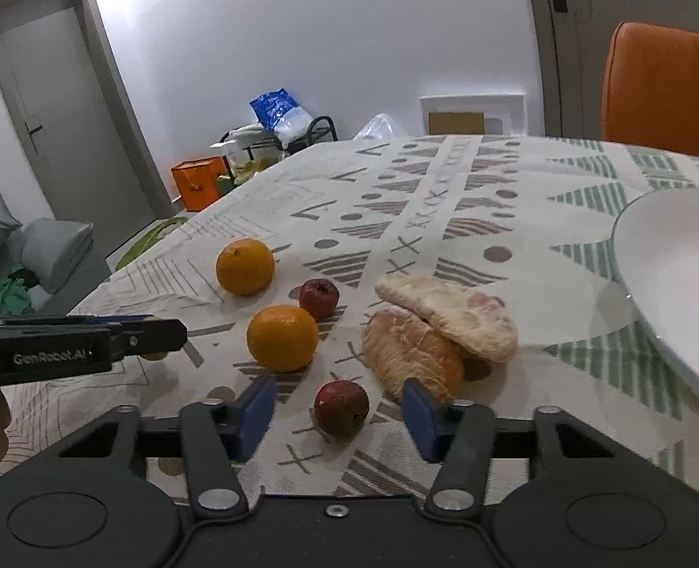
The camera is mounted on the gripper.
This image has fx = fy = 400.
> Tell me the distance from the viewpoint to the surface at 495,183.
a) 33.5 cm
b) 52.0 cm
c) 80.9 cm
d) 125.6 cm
a)
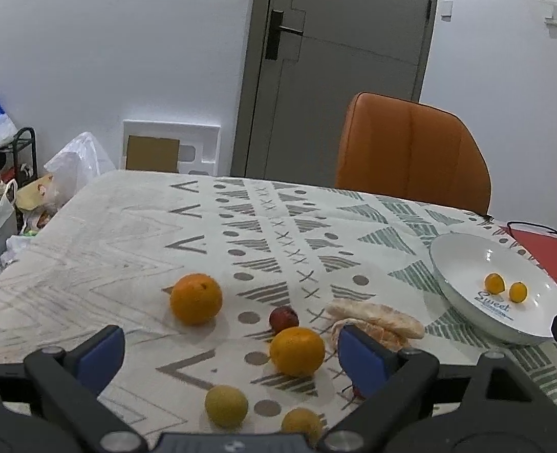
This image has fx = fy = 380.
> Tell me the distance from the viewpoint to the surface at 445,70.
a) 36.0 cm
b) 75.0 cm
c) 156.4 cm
c)
